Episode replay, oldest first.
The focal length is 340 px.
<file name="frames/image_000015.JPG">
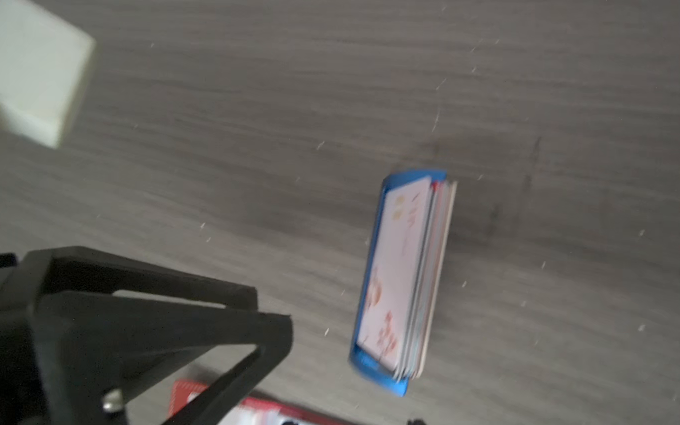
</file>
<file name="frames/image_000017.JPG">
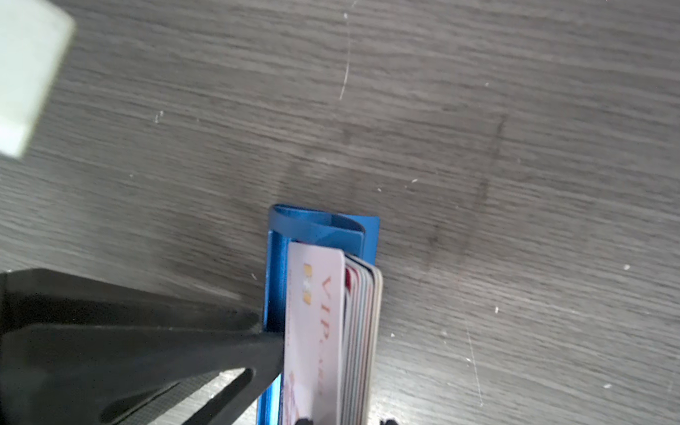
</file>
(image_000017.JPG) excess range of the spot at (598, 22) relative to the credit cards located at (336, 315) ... 32 mm.
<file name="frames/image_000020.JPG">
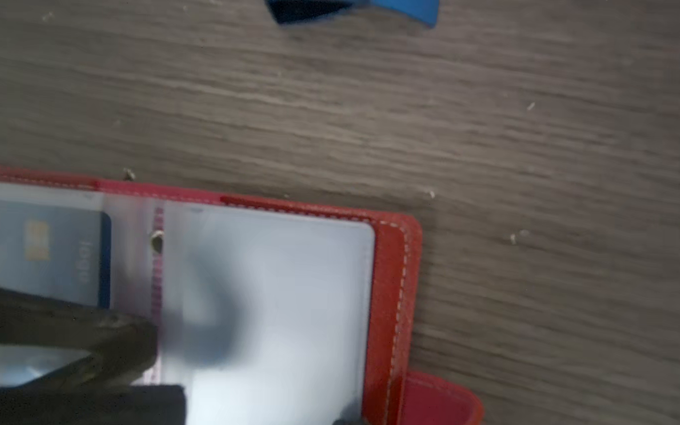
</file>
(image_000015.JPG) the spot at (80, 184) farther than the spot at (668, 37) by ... 153 mm.
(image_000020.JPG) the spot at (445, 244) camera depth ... 90 mm.
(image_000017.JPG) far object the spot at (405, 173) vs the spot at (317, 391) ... The spot at (405, 173).
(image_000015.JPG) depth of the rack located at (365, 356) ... 178 mm.
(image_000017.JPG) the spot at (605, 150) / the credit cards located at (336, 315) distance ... 114 mm.
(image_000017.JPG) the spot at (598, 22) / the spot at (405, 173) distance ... 82 mm.
